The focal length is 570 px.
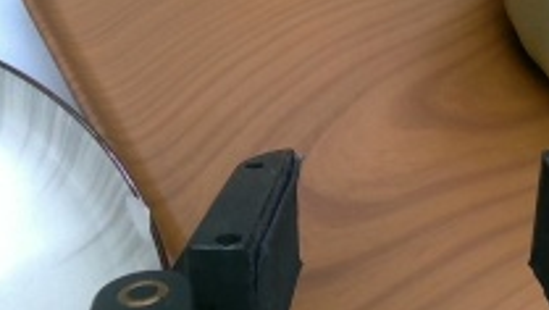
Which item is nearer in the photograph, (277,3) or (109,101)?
(109,101)

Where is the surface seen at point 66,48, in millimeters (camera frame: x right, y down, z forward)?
(-65, -34, 193)

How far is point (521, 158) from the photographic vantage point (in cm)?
19.1

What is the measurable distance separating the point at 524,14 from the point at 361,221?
89mm

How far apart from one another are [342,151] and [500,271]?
0.065 m

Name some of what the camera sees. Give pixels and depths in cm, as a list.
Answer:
- shared tray (355,51): 20.3 cm

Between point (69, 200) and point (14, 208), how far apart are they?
0.63 inches

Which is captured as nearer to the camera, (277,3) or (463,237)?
(463,237)

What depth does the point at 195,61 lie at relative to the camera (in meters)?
0.197

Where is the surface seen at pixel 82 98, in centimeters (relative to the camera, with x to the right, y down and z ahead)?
(-5.5, -1.6, 17.7)

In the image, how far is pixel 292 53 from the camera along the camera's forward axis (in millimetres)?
201

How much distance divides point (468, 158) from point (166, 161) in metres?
0.099

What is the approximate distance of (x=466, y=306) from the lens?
17.0cm

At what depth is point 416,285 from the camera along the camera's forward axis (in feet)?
0.563

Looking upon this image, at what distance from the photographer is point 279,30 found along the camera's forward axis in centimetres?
20.5

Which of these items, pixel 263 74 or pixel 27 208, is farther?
pixel 263 74

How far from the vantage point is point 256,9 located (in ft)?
0.680

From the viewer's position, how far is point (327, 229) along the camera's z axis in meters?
0.177
